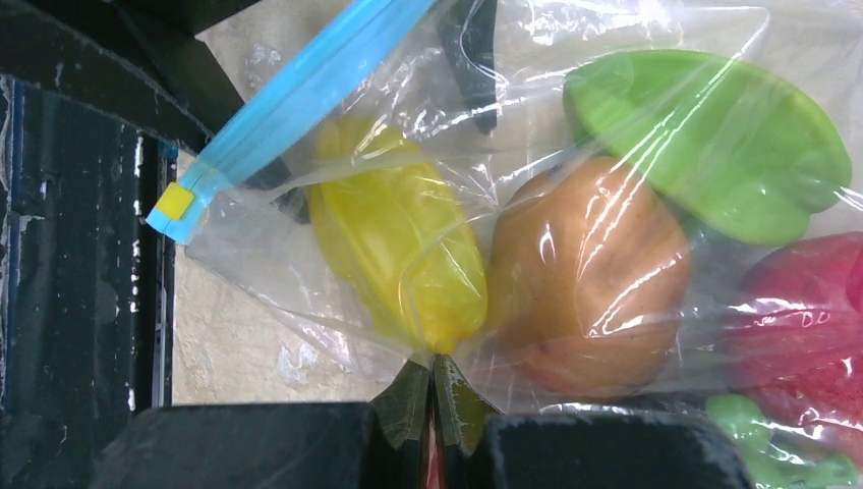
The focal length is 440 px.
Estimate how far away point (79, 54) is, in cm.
9.7
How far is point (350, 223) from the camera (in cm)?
14.9
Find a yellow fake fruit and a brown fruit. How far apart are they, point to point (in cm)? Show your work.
Yellow fake fruit: pixel (397, 239), depth ~ 14.7 cm
Brown fruit: pixel (588, 270), depth ~ 13.3 cm
Offset in the image plane ~ 6.0 cm
Depth offset = 14.7 - 13.3 = 1.4 cm
Total distance = sqrt(offset in the image plane**2 + depth offset**2) = sqrt(6.0**2 + 1.4**2) = 6.2 cm
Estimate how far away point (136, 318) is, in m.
0.20
